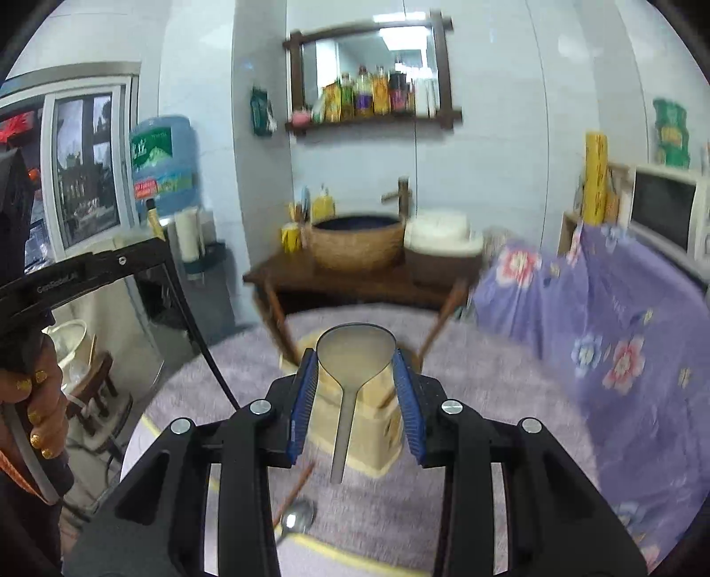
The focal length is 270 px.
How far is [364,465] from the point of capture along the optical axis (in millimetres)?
301

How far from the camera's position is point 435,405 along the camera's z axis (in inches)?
3.07

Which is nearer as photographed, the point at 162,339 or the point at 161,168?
the point at 161,168

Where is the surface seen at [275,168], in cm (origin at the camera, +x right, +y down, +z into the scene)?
(-35.7, -52.0, 109.4)

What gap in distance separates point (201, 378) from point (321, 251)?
1.822 feet

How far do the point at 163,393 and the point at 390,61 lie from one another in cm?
138.6

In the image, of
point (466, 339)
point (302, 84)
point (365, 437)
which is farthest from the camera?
point (302, 84)

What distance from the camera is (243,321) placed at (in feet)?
3.83

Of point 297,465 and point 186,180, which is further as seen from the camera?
point 186,180

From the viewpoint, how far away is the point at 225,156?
84.9 cm

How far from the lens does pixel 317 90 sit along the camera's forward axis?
3.370ft

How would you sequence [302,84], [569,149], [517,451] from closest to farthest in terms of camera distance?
[517,451] → [569,149] → [302,84]

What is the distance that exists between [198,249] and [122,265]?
2.651 ft

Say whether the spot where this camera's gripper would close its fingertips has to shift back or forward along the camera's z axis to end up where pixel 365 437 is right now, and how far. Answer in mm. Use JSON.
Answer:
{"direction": "forward", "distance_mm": 130}

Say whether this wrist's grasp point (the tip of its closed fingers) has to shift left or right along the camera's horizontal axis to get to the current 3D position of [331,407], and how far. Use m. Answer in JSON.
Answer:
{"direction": "left", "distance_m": 0.027}

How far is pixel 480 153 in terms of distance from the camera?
37.66 inches

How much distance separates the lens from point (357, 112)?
954 millimetres

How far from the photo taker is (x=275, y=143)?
3.468ft

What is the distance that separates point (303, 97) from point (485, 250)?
1039 millimetres

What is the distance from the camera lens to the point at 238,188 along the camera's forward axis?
89.7cm

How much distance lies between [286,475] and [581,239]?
112.3cm

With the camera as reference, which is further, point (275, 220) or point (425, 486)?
point (275, 220)

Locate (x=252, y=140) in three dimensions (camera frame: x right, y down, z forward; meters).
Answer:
(-0.407, -0.577, 0.911)

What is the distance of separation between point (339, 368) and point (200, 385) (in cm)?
46.4

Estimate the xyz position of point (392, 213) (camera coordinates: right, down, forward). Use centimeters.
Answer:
(16.1, -32.3, 117.6)

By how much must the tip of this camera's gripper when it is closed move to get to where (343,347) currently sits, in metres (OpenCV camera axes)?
(-0.007, -0.006, 0.005)

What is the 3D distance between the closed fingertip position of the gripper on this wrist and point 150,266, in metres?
0.15
